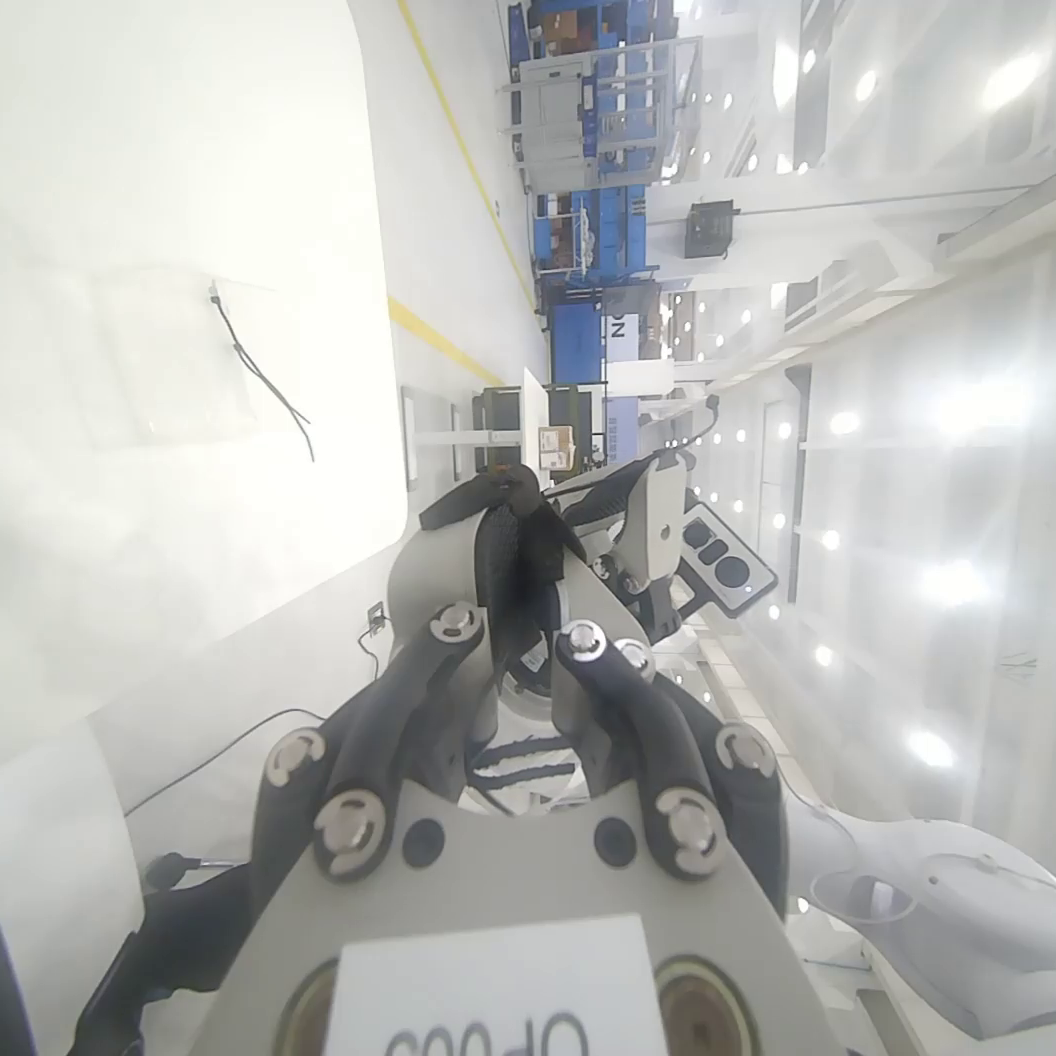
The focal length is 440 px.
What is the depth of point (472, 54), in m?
3.04
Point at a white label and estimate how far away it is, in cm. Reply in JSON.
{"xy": [494, 988], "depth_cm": 4.6}
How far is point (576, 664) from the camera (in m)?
0.09
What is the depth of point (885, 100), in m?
4.20
